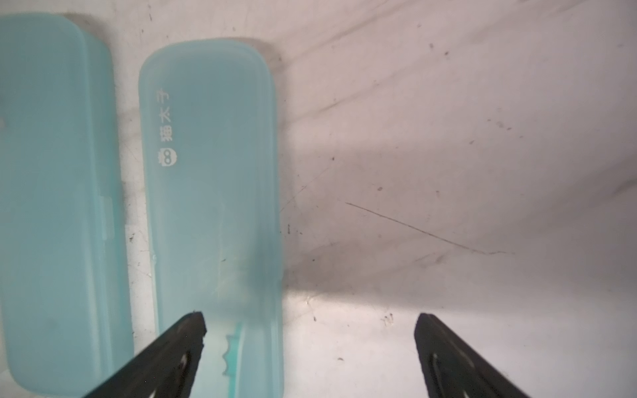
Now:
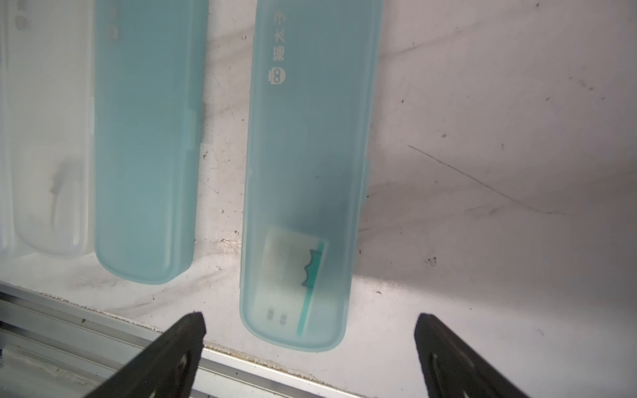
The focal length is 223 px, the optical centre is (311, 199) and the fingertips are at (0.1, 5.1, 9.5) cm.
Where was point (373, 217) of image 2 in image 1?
[322, 281]
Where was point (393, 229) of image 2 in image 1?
[345, 290]
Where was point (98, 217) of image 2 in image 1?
[7, 330]
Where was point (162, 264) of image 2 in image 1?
[91, 371]
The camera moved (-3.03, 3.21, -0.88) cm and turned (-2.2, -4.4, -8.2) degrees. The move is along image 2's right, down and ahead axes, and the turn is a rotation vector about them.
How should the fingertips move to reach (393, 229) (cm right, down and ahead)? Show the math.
In image 1: (345, 290)
Lens distortion: small
With the camera's turn undone = (345, 290) rotated by (2.2, 4.4, 8.2) degrees = (349, 286)
Parallax in y = 286 - 229 = 57 px
Pixels from centre = 286 - 199 = 87 px
Depth = (focal length * move down - pixels from centre * move ahead) / parallax = (223 * 3.21 - 87 * (-0.88)) / 57 = (715.83 - (-76.56)) / 57 = 792.39 / 57 = 13.9 cm
Right of the camera: about 5.1 cm
Down from the camera: about 1.7 cm
From the fingertips = (right, down, depth) - fingertips = (5.1, 1.7, 13.9) - (0.1, 5.1, 9.5) = (5.0, -3.4, 4.4) cm
Would closing now pinch that exact spot? no
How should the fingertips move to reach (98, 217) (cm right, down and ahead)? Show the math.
In image 1: (7, 330)
Lens distortion: small
With the camera's turn undone = (7, 330) rotated by (2.2, 4.4, 8.2) degrees = (43, 269)
Parallax in x = 43 - 98 = -55 px
Pixels from centre = 43 - 311 = -268 px
Depth = (focal length * move right - pixels from centre * move ahead) / parallax = (223 * (-3.03) - (-268) * (-0.88)) / (-55) = (-675.69 - 235.84) / (-55) = -911.53 / (-55) = 16.6 cm
Right of the camera = (x - centre x) * depth / focal length = (98 - 311) * 16.6 / 223 = -15.9 cm
Down from the camera = (y - centre y) * depth / focal length = (217 - 199) * 16.6 / 223 = 1.3 cm
From the fingertips = (right, down, depth) - fingertips = (-15.9, 1.3, 16.6) - (0.1, 5.1, 9.5) = (-16.0, -3.8, 7.1) cm
Would closing now pinch that exact spot? no
